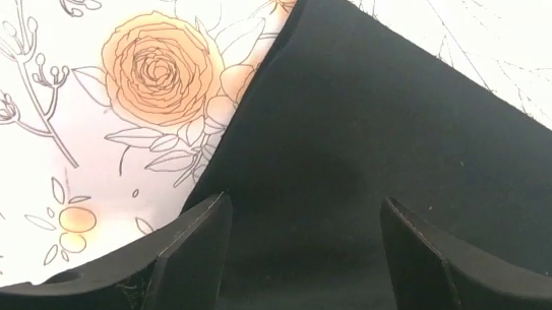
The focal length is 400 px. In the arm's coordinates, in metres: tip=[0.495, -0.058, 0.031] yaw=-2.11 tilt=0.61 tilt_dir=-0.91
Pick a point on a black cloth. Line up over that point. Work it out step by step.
Black cloth: pixel (351, 118)
Going straight down, the gripper lands at: (294, 191)
Offset right in the image ≈ 0.023 m
Offset up in the image ≈ 0.029 m
Image right, in the arm's axes = (cos(yaw), sin(yaw)) = (cos(-2.11), sin(-2.11)) = (-0.513, -0.858)
Image up, in the arm's axes = (-sin(yaw), cos(yaw)) = (0.858, -0.513)
Move = offset right · image right + offset up · image up = 0.023 · (-0.513, -0.858) + 0.029 · (0.858, -0.513) = (0.013, -0.035) m
Target = tip + move = (0.495, -0.058) + (0.013, -0.035) = (0.508, -0.093) m
Length of the move = √(0.013² + (-0.035)²) = 0.037 m
Lined up to begin with (within 0.02 m)? 0.037 ≥ 0.02, so no
